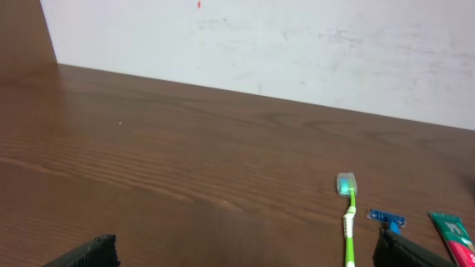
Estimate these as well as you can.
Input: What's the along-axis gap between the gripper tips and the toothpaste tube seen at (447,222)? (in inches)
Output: About 7.1in.
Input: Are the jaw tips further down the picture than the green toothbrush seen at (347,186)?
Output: Yes.
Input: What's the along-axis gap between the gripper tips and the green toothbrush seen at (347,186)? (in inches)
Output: About 9.0in.
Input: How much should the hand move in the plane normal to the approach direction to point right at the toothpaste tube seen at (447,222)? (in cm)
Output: Right 24.7cm / down 14.5cm.
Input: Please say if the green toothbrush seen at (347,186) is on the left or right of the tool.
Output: Right.
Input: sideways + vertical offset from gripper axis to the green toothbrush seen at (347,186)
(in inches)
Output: Right 5.5in / down 5.0in.
